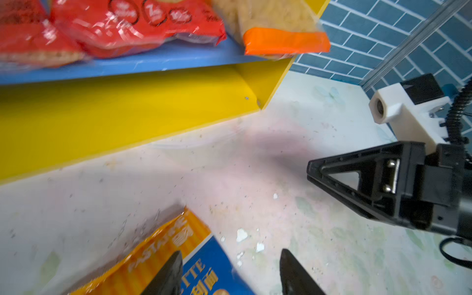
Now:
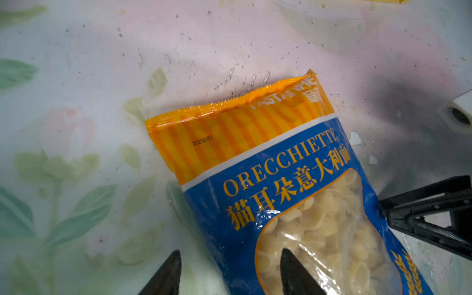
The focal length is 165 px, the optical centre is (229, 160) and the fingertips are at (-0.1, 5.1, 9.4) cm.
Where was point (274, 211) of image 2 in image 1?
out of view
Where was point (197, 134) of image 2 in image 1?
out of view
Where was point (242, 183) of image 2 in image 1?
out of view
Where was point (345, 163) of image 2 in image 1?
[210, 290]
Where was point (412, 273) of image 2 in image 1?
out of view
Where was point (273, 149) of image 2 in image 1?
out of view
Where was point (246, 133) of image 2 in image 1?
out of view
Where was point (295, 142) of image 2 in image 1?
out of view
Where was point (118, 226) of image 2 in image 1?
out of view
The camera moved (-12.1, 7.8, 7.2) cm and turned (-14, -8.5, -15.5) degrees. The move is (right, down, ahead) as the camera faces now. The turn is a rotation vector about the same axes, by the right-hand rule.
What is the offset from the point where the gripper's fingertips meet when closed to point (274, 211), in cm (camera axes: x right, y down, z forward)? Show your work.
In image 1: out of view, so can't triangulate
Estimated depth: about 11.9 cm
Right of the camera: about 3.2 cm
Down from the camera: about 3.4 cm
From the fingertips = (right, down, depth) - fingertips = (3.2, 3.4, 11.9) - (-0.1, 5.1, 9.4) = (3.3, -1.7, 2.5) cm
If I closed now, would that point be between the fingertips? no
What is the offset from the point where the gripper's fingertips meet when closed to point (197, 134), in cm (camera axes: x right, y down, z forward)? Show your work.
In image 1: out of view, so can't triangulate
Estimated depth: about 13.2 cm
Right of the camera = (x - centre x) * depth / focal length = (197 - 229) * 13.2 / 165 = -2.6 cm
Down from the camera = (y - centre y) * depth / focal length = (134 - 160) * 13.2 / 165 = -2.1 cm
From the fingertips = (right, down, depth) - fingertips = (-2.6, -2.1, 13.2) - (-0.1, 5.1, 9.4) = (-2.5, -7.2, 3.8) cm
If I closed now, would that point be between the fingertips? no
